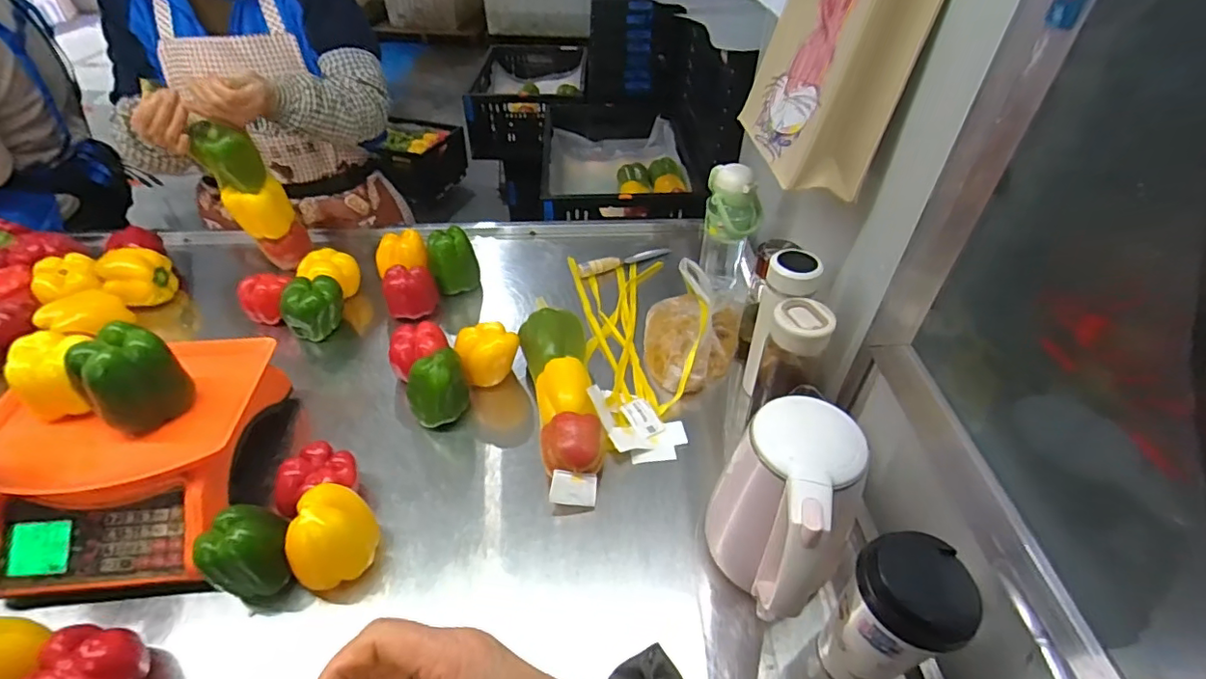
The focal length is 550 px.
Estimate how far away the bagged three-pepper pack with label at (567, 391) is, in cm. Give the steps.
Opposite edges: (540, 299), (581, 506)
True size ~ 29.7 cm
Size in the image = sqrt((581 - 540)**2 + (506 - 299)**2) = 211 px
Distance = focal length * true size / size in the image = 550 * 29.7 / 211 = 77.4 cm
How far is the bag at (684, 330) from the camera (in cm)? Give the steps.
Opposite edges: (686, 257), (686, 394)
True size ~ 21.8 cm
Size in the image = 394 - 257 = 137 px
Distance = focal length * true size / size in the image = 550 * 21.8 / 137 = 87.5 cm
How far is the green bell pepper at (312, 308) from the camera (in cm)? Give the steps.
Opposite edges: (317, 275), (317, 342)
True size ~ 11.1 cm
Size in the image = 342 - 275 = 67 px
Distance = focal length * true size / size in the image = 550 * 11.1 / 67 = 91.1 cm
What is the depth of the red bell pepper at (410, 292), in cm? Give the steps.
Opposite edges: (382, 292), (439, 292)
True size ~ 9.9 cm
Size in the image = 439 - 382 = 57 px
Distance = focal length * true size / size in the image = 550 * 9.9 / 57 = 95.5 cm
